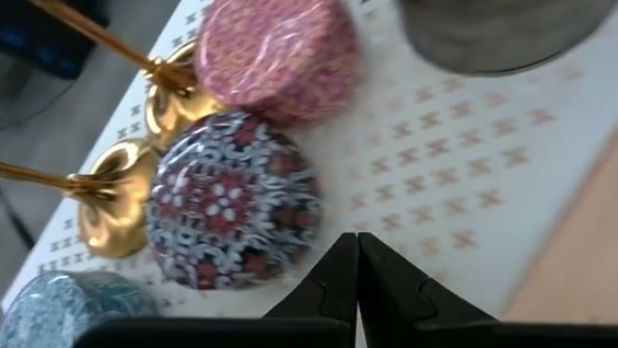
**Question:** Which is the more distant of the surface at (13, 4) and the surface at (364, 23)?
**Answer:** surface at (13, 4)

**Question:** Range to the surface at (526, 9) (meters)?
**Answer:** 0.13

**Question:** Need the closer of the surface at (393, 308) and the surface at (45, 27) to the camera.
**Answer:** surface at (393, 308)

